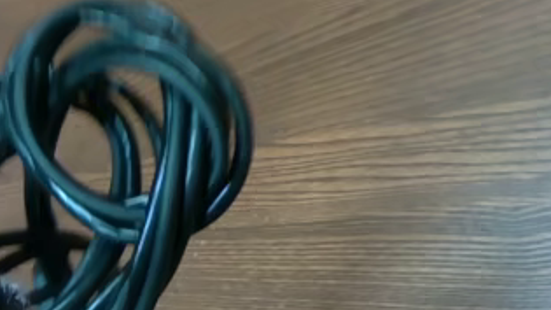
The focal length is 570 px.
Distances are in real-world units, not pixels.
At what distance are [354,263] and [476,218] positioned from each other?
8.9 cm

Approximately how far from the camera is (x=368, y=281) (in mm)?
386

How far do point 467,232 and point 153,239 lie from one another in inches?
11.01

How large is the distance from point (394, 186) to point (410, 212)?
0.02m

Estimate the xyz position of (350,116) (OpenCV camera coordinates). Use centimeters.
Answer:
(6.0, -3.1, 44.6)

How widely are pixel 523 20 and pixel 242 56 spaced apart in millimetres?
263

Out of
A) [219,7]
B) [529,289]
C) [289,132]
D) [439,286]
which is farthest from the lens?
[219,7]

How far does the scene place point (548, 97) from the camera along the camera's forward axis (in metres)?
0.36

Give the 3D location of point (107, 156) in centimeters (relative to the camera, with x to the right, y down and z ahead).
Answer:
(-17.3, 0.1, 60.3)

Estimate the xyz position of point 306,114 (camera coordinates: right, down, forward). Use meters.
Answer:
(0.027, -0.034, 0.472)

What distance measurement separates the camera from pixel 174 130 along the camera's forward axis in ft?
0.39

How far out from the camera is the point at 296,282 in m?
0.42

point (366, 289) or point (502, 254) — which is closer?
point (502, 254)

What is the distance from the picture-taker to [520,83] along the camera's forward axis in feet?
1.23

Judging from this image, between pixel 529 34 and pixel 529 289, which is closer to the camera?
pixel 529 289

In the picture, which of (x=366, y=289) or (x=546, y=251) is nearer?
(x=546, y=251)

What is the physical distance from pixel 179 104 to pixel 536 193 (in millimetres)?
290

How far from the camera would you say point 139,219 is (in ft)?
0.41

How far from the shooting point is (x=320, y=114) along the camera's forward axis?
46.3 centimetres

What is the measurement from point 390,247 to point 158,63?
296mm

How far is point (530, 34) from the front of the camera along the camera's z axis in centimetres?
38.5

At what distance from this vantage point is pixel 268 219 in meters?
0.45

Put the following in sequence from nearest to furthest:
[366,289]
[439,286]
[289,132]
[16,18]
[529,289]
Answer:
[529,289], [439,286], [366,289], [289,132], [16,18]
